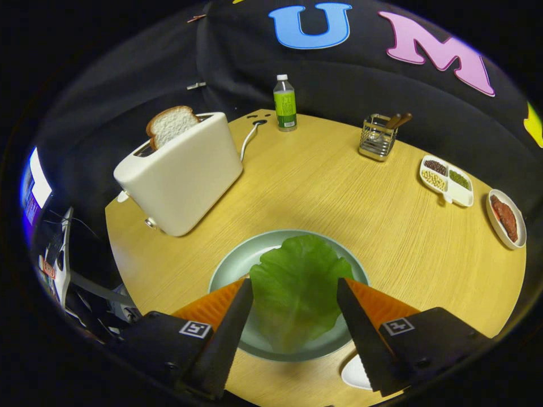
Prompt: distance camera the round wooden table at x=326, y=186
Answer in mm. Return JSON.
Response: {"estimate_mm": 341}

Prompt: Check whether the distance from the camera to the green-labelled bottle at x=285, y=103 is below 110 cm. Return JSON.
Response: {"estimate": true}

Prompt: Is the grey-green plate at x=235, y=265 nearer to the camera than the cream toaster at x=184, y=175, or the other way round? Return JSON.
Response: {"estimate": "grey-green plate"}

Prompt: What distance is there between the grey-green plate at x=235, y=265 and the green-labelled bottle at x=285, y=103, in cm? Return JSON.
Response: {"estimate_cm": 49.5}

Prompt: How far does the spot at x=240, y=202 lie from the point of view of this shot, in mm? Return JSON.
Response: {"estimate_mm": 345}

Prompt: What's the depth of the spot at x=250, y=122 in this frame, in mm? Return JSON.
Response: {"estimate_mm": 648}

